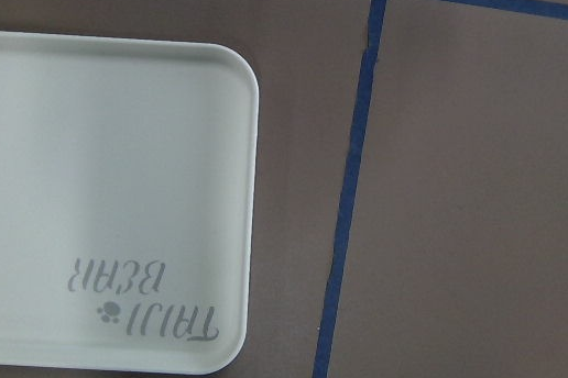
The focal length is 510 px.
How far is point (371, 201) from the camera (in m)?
0.353
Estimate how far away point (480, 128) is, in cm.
35.1
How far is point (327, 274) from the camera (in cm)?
35.6
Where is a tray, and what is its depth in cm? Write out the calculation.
Pixel: (97, 155)
Opposite edges: (81, 367), (99, 37)
Apparent span = √((99 − 81)² + (367 − 37)²) = 330 px
Physical span ≈ 22.7 cm
Depth = focal length × physical span / apparent span = 510 × 22.7 / 330 = 35.1 cm
